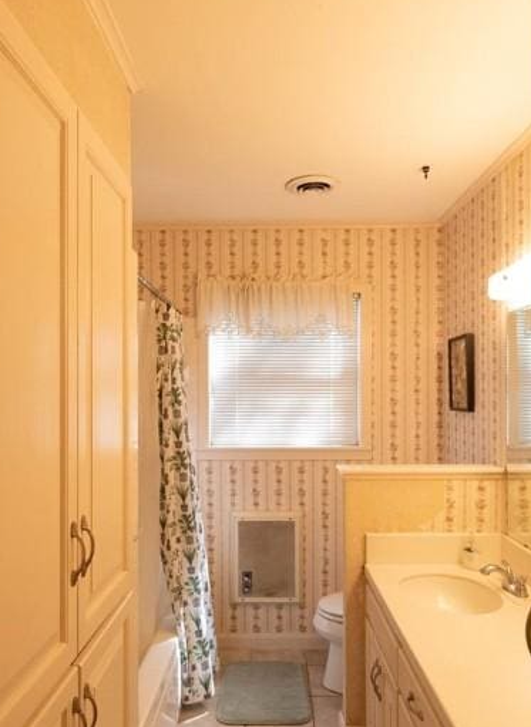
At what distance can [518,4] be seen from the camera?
1551mm

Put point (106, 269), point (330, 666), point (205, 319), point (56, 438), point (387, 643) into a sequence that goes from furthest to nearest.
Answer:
point (205, 319) > point (330, 666) > point (387, 643) > point (106, 269) > point (56, 438)

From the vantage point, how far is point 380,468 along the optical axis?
7.50 ft

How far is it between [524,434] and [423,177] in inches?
52.0

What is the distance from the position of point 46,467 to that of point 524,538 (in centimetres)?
179

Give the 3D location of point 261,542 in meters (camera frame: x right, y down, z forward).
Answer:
(-0.03, 1.09, 3.21)

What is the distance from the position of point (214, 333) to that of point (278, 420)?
0.65 meters

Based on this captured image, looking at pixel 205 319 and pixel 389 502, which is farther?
pixel 205 319

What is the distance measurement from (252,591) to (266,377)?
1.30m

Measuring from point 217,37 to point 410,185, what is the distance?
1.38 m

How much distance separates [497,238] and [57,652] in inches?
93.5

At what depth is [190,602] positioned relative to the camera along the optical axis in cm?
256

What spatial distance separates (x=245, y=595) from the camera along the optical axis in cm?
319

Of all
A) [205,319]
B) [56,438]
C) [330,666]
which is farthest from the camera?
[205,319]

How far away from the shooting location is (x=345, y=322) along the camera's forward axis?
129 inches

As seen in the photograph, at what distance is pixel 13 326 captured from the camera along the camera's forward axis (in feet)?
2.98

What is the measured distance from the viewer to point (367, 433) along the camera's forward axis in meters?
3.25

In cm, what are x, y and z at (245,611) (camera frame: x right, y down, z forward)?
(-12, 151, 320)

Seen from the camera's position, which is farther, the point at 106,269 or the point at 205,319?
the point at 205,319

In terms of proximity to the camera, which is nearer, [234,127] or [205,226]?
[234,127]

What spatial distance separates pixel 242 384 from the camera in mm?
3333

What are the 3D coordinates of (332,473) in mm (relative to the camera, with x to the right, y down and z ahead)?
(407, 672, 3253)

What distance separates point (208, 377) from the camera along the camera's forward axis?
3.33 meters
